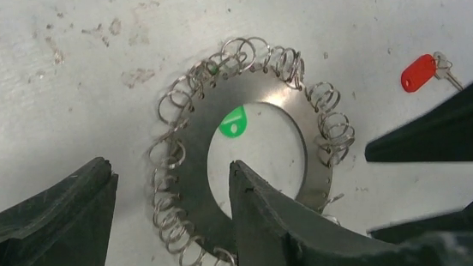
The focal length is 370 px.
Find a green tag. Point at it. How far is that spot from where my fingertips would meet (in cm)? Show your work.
Where the fingertips would meet: at (169, 166), depth: about 14.9 cm
Green tag: at (233, 125), depth: about 25.5 cm
Ahead = object depth - fingertip depth = 25.5 - 14.9 = 10.6 cm
Right of the fingertips: about 4.0 cm
Down from the fingertips: about -1.6 cm
Total distance = sqrt(ahead^2 + right^2 + down^2) = sqrt(10.6^2 + 4.0^2 + (-1.6)^2) = 11.4 cm
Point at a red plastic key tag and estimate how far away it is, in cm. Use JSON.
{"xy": [420, 71], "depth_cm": 33.9}
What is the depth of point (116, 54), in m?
0.223
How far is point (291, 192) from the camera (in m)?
0.275
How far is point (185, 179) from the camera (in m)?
0.237
